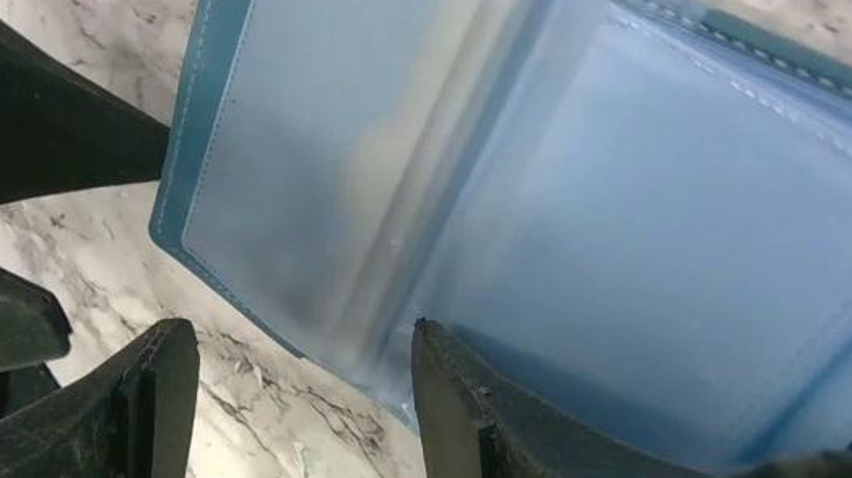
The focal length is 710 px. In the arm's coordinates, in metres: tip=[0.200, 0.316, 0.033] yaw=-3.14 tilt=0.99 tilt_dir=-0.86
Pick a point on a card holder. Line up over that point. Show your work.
Card holder: pixel (483, 152)
Spot straight below the gripper: (351, 319)
Offset right in the image: about 0.033 m
Offset up in the image: about 0.039 m
Image right, in the arm's axes = (cos(yaw), sin(yaw)) = (cos(-3.14), sin(-3.14)) = (-1.000, -0.002)
Image up, in the arm's axes = (-sin(yaw), cos(yaw)) = (0.002, -1.000)
Move = offset right * image right + offset up * image up = 0.033 * (-1.000, -0.002) + 0.039 * (0.002, -1.000) = (-0.033, -0.039) m
Target = tip + move = (0.200, 0.316) + (-0.033, -0.039) = (0.167, 0.277) m
Distance to move = sqrt((-0.033)^2 + (-0.039)^2) = 0.051 m
Already lined up (within 0.02 m)? 0.051 >= 0.02, so no
